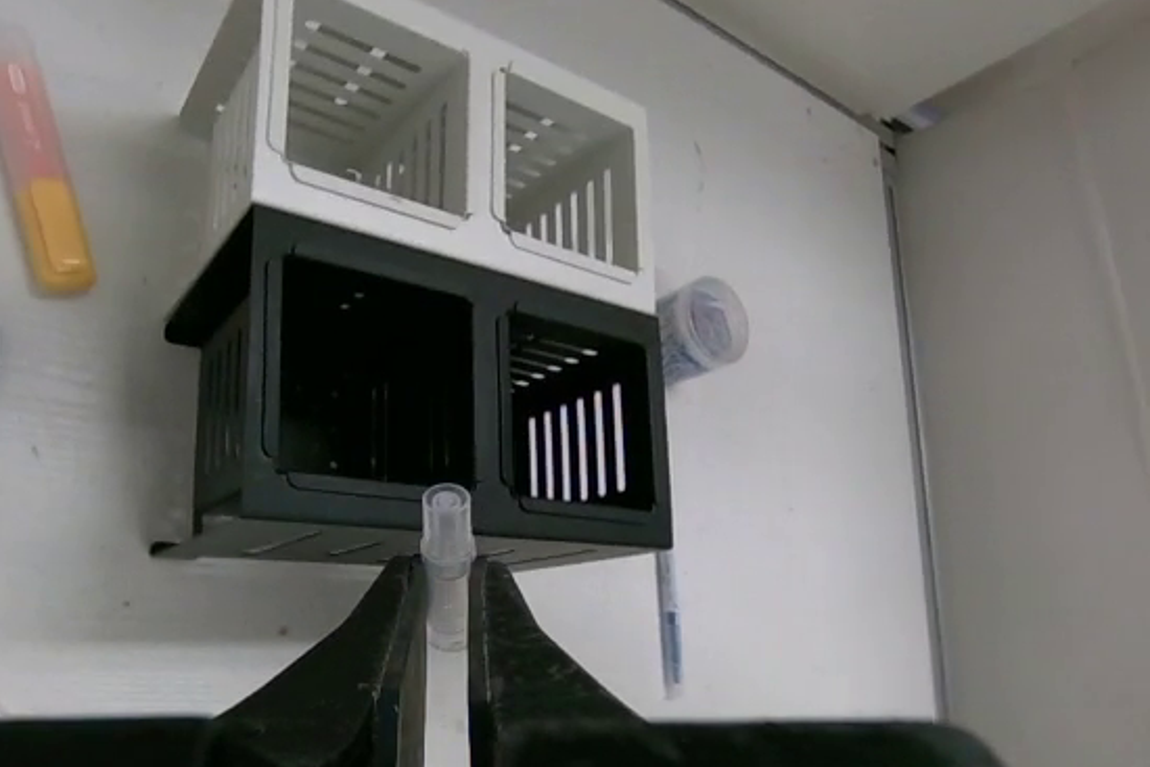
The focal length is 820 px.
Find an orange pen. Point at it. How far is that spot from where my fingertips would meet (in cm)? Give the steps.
Where the fingertips would meet: pixel (454, 575), depth ~ 14.9 cm
Orange pen: pixel (5, 55), depth ~ 34.7 cm
Forward = object depth - fingertip depth = 34.7 - 14.9 = 19.8 cm
Right of the fingertips ~ -20.1 cm
Down from the fingertips ~ -20.1 cm
Distance = sqrt(forward**2 + right**2 + down**2) = sqrt(19.8**2 + (-20.1)**2 + (-20.1)**2) = 34.6 cm
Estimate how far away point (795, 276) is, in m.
0.667
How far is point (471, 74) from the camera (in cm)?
33.0
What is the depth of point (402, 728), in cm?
8.4
